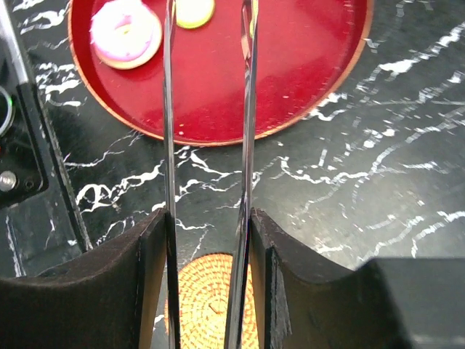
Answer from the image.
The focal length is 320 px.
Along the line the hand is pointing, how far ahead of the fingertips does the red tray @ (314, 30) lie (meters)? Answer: 0.232 meters.
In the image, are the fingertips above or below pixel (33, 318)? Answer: Above.
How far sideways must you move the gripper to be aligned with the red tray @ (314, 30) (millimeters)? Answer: Right 102 millimeters.
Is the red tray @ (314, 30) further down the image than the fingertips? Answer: No.
